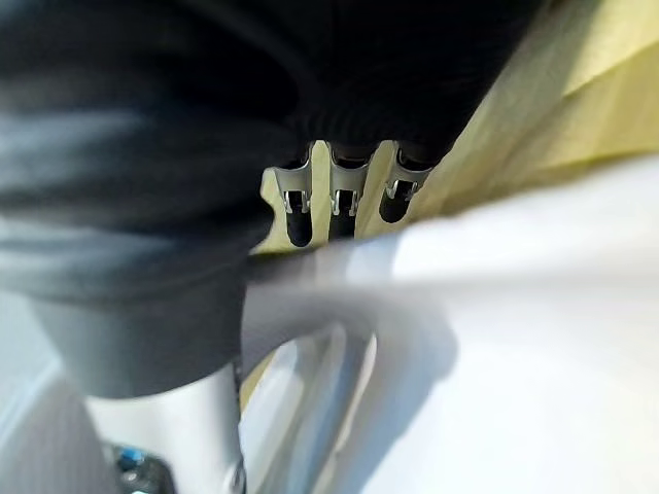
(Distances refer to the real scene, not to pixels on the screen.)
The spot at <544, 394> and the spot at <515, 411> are 0.01 m apart.
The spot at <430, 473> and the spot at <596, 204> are 0.09 m apart.
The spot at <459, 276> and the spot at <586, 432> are 0.05 m apart.
